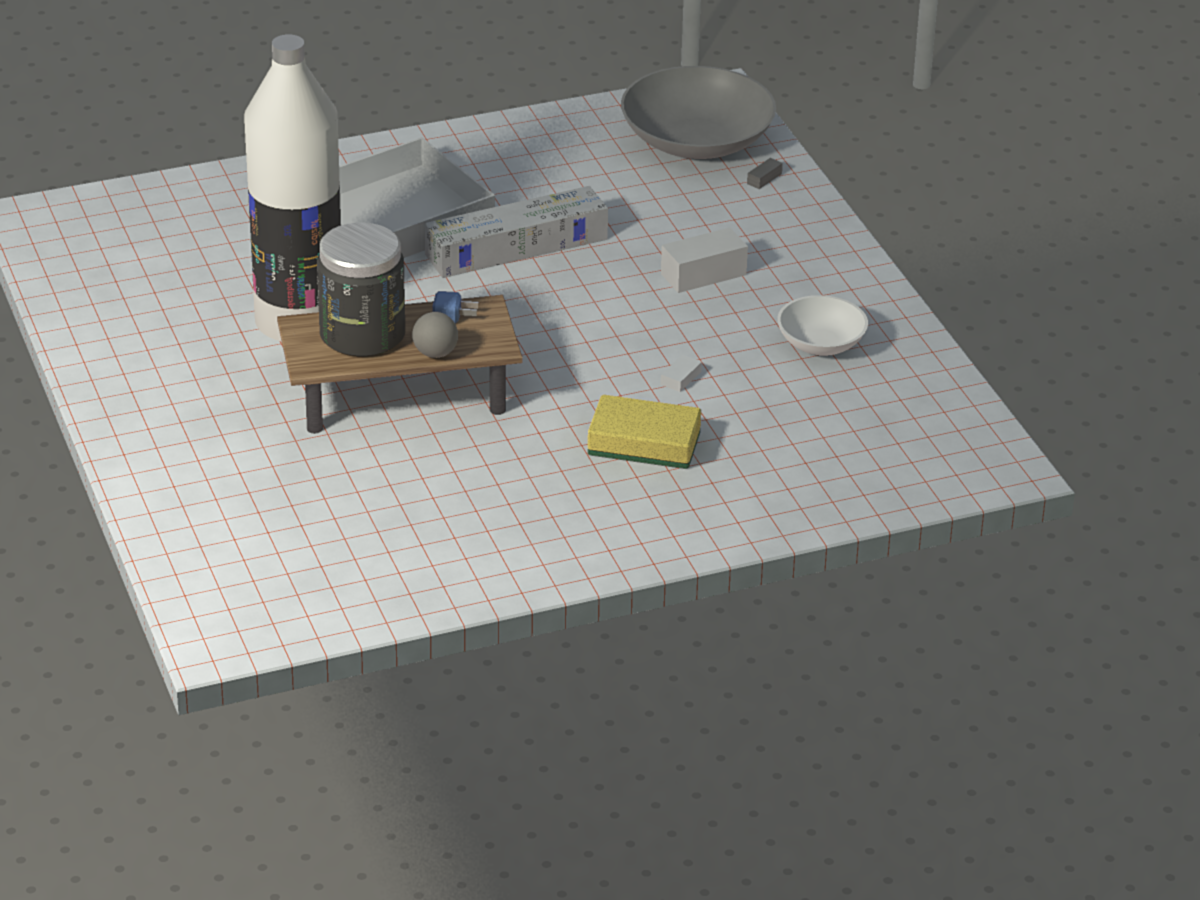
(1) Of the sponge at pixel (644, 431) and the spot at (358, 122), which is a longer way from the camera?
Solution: The spot at (358, 122) is the more distant one.
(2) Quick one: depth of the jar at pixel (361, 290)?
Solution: The depth is 3.17 m.
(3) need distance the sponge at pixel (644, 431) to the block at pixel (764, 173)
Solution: Looks like 0.49 m.
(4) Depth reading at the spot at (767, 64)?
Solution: Looks like 5.64 m.
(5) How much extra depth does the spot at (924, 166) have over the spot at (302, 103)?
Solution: It's 2.18 m deeper.
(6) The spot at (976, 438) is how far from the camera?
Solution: I'd say 3.25 m.
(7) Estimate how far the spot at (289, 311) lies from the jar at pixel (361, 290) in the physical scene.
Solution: 0.18 m
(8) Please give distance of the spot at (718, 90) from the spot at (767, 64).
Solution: Around 1.95 m.
